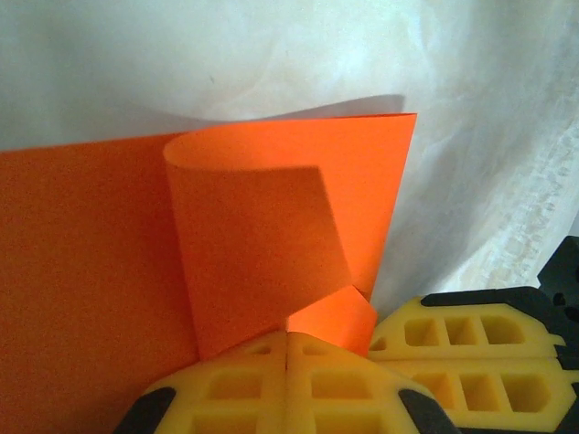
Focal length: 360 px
Q: As seen in the photo, which lies farther from the camera: point <359, 84> or point <444, 220>?
A: point <444, 220>
Q: Does point <318, 154> fall at a range of less than 1.4 inches from the camera?
A: no
Q: farther from camera: point <546, 44> or point <212, 213>?
A: point <546, 44>
Q: the depth at point <554, 272>?
A: ~5.3 inches
Q: What's the z-distance of point <446, 227> from the camera?
A: ~5.9 inches
Q: distance point <444, 220> and point <359, 84>
A: ~3.5 inches
Q: Please estimate how far point <318, 154> lies from point <554, 272>.
A: ~4.5 inches
